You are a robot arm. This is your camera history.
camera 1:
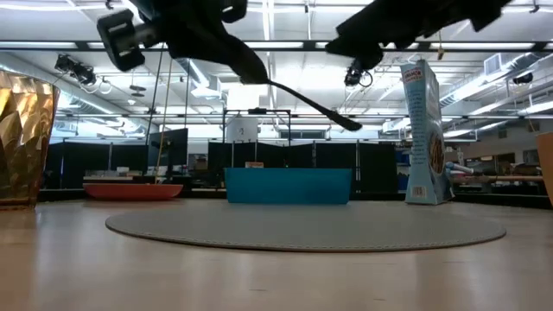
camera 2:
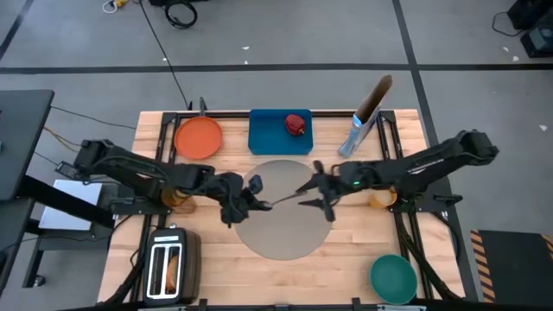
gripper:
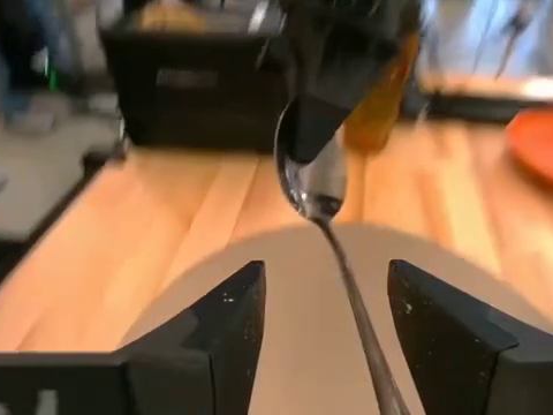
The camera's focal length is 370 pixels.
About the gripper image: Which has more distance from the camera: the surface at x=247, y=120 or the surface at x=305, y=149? surface at x=247, y=120
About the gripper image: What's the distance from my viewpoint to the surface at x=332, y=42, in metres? 0.199
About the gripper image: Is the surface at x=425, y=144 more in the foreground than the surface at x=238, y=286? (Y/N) N.
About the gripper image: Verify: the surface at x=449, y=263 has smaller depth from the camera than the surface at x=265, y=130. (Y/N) Y.
